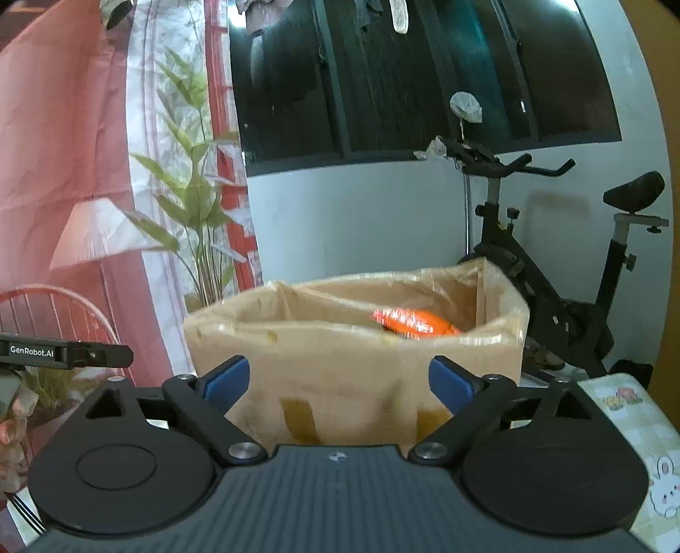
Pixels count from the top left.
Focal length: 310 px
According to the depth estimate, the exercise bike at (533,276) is 1.053 m from the camera.
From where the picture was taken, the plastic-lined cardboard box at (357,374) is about 0.214 m away.
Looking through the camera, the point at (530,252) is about 1.293 m away.
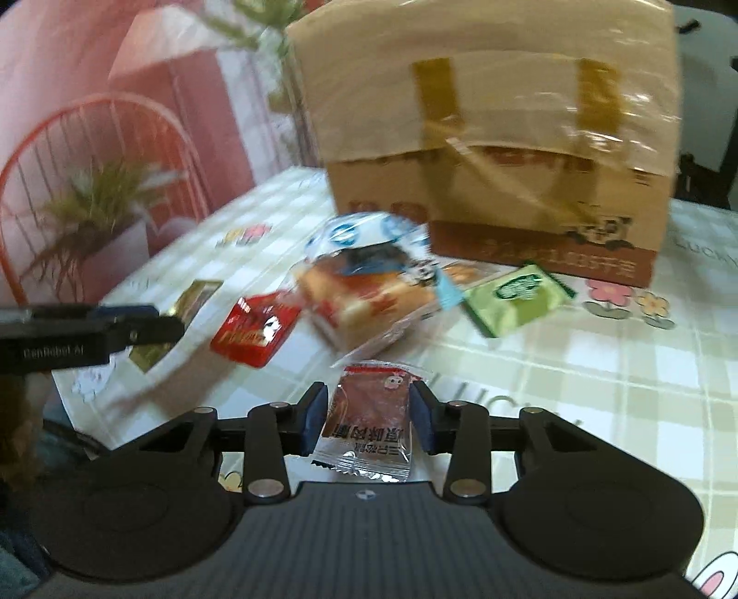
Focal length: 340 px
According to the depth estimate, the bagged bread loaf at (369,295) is 0.208 m from the camera.
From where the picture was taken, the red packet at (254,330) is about 0.257 m away.
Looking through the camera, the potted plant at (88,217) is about 0.403 m away.
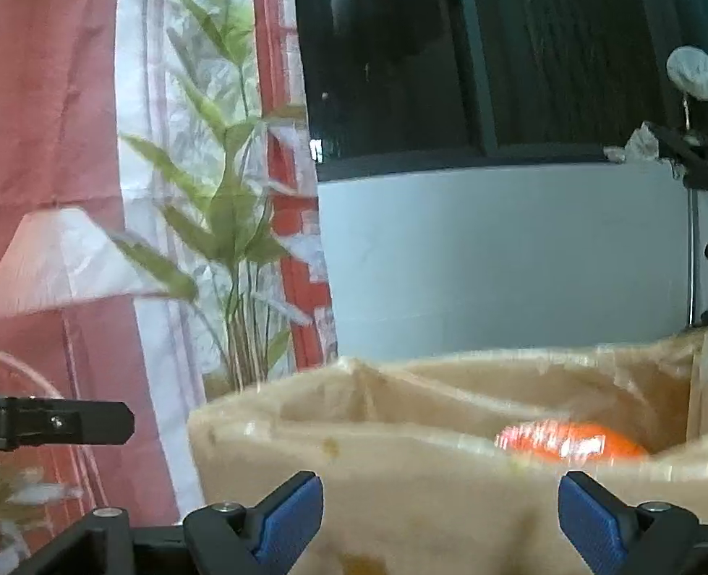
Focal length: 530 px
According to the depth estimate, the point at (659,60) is 1.521 m from the camera.
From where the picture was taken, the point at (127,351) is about 0.667 m away.
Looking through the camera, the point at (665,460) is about 0.164 m away.
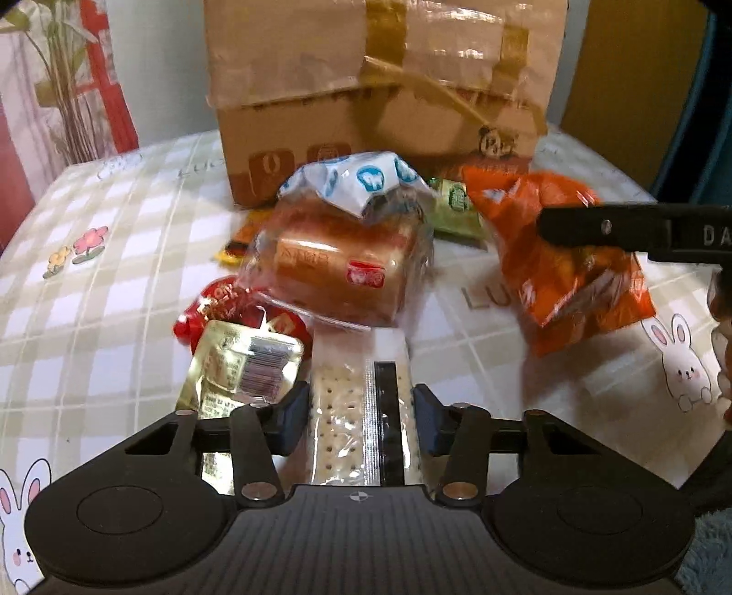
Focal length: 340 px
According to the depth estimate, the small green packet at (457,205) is 0.254 m from the camera.
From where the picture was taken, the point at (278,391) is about 0.162 m away.
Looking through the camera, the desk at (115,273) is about 0.221 m away.
